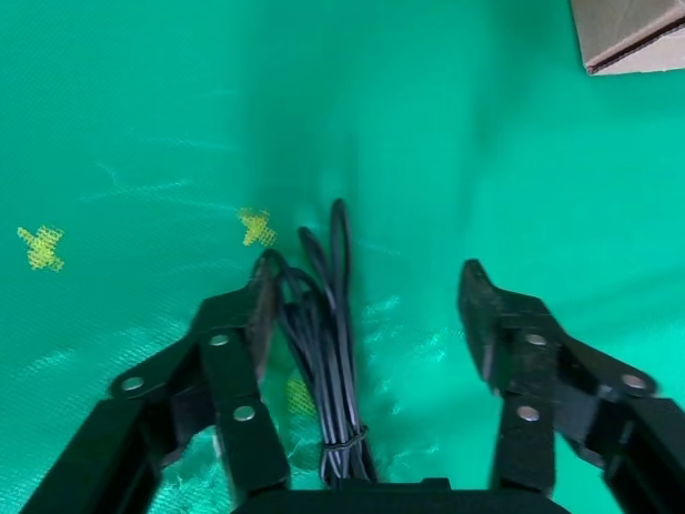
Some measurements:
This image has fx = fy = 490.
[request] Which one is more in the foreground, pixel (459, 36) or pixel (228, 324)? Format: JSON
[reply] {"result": "pixel (228, 324)"}
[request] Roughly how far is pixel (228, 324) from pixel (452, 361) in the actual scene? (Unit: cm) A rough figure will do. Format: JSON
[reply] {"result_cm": 10}
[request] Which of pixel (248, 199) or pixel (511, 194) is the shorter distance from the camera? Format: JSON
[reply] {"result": "pixel (248, 199)"}
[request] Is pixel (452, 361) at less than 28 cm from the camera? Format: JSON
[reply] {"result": true}
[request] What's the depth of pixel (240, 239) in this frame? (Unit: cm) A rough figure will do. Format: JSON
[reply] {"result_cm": 17}
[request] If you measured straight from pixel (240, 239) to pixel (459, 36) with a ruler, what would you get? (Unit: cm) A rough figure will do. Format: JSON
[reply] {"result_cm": 12}
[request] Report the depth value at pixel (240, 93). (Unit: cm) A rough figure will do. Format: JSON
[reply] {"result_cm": 17}
